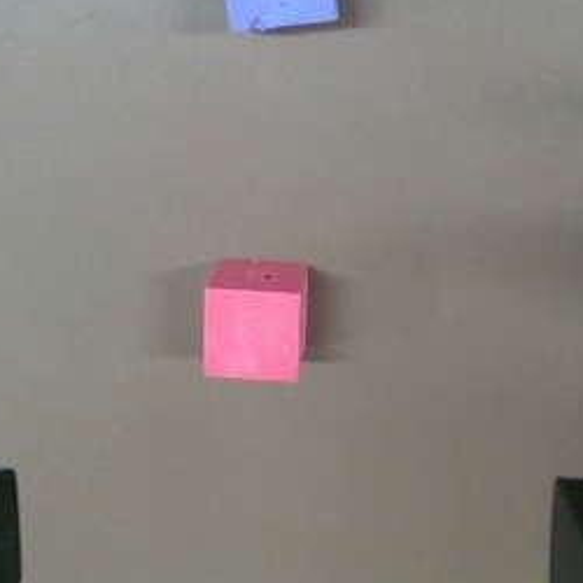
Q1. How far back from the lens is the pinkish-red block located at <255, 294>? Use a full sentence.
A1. Looking through the camera, the pinkish-red block located at <255, 294> is about 21.8 inches away.

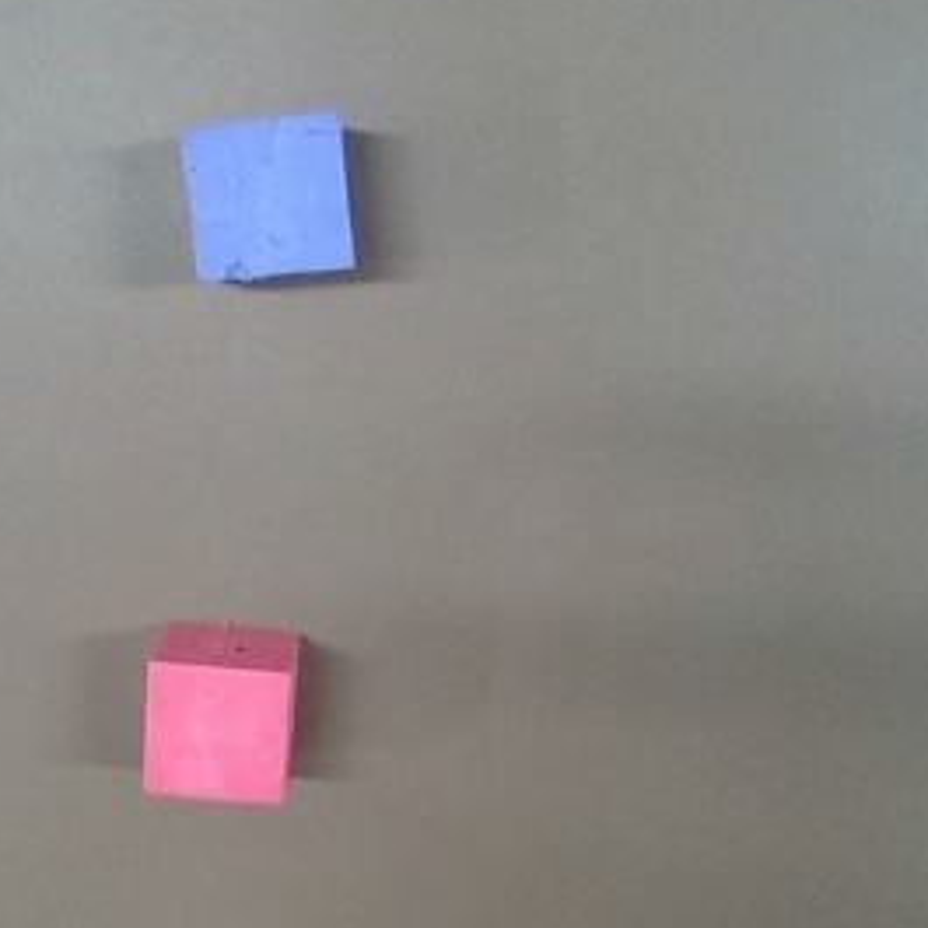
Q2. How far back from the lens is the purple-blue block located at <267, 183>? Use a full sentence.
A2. Looking through the camera, the purple-blue block located at <267, 183> is about 20.4 inches away.

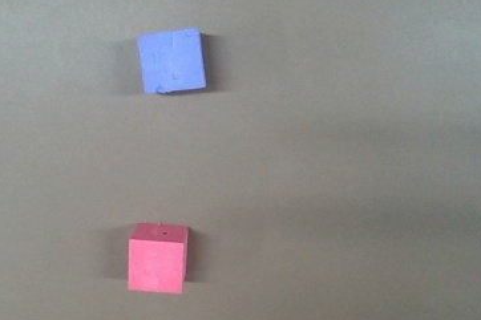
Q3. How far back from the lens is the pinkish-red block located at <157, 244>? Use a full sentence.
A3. Looking through the camera, the pinkish-red block located at <157, 244> is about 21.8 inches away.

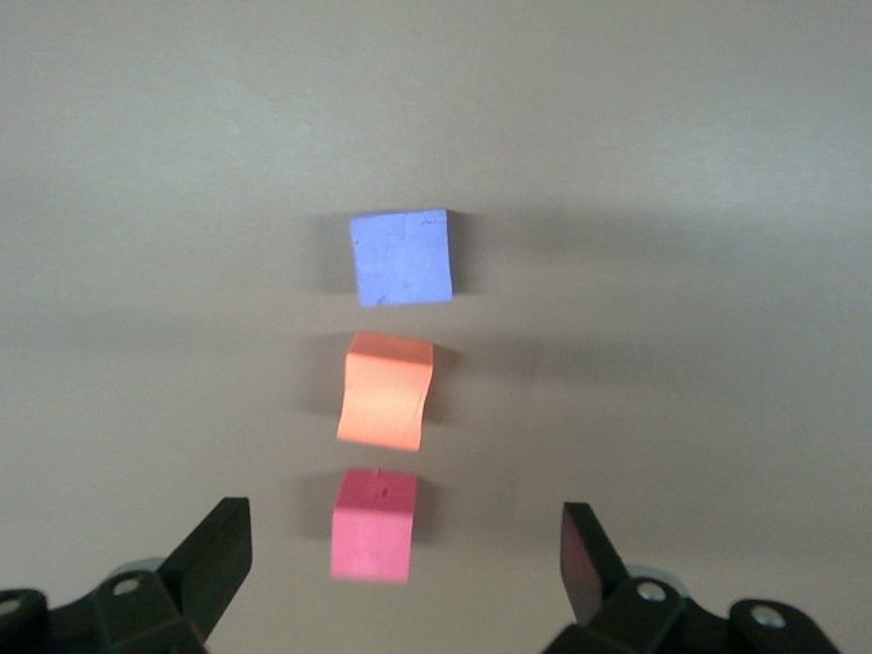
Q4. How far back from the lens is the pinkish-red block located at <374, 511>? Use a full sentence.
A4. Looking through the camera, the pinkish-red block located at <374, 511> is about 15.5 inches away.

